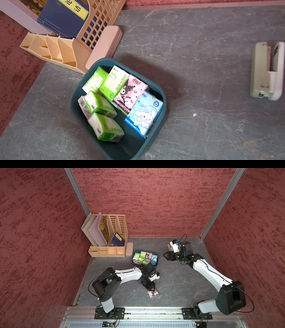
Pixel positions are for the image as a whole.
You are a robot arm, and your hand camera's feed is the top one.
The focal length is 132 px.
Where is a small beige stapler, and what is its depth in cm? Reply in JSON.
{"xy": [265, 70], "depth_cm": 23.1}
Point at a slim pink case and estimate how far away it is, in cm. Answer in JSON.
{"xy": [104, 44], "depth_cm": 43.0}
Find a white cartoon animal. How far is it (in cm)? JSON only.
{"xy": [144, 115], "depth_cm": 25.5}
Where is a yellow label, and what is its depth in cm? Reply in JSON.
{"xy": [72, 4], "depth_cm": 42.5}
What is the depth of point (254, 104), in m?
0.245
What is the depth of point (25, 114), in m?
0.515
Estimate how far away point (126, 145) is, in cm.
31.1
